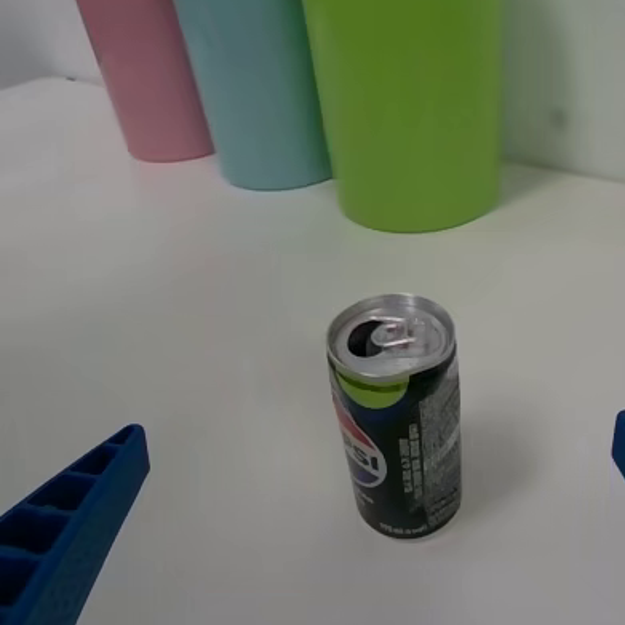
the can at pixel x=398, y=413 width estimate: 5.1 cm
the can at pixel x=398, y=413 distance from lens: 24.1 cm
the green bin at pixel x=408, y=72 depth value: 45.4 cm
